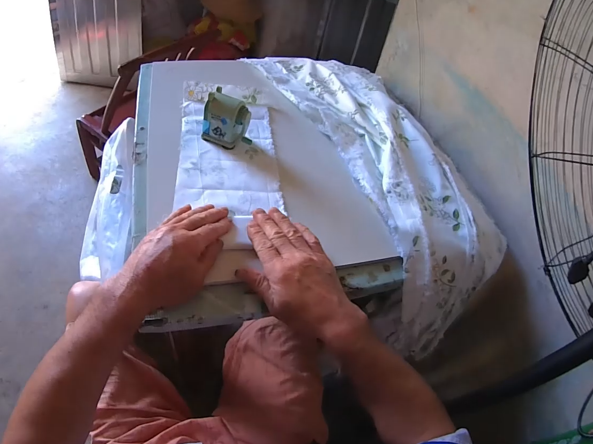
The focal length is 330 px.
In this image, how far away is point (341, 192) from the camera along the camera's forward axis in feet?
1.691

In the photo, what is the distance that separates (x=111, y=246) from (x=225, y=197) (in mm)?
207

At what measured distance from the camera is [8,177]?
3.333ft

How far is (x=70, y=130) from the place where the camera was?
1.298 metres

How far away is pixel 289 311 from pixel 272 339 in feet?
0.793

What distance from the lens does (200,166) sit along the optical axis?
18.72 inches

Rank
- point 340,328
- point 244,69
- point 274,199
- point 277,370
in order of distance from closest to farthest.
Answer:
point 340,328 → point 274,199 → point 277,370 → point 244,69

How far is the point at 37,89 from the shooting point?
4.681 ft

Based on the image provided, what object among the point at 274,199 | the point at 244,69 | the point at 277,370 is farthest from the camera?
the point at 244,69

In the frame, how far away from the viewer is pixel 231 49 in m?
1.723

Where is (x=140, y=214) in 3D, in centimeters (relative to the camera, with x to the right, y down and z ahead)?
(-20.7, -0.9, 40.5)

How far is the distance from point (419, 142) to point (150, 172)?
458mm

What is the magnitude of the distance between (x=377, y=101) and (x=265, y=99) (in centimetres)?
22.7

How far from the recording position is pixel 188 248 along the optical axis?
1.077ft

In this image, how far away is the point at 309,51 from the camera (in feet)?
5.553

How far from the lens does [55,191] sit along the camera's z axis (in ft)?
3.509

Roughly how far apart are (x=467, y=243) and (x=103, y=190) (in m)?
0.640

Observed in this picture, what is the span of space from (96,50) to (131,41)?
0.246 meters

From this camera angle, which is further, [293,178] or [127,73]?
[127,73]

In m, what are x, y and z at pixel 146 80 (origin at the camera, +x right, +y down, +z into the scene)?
(-0.317, -0.312, 0.618)

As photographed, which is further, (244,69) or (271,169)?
(244,69)

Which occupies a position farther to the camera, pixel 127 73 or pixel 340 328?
pixel 127 73

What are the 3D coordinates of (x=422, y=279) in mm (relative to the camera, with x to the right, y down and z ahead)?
(187, 84, 455)
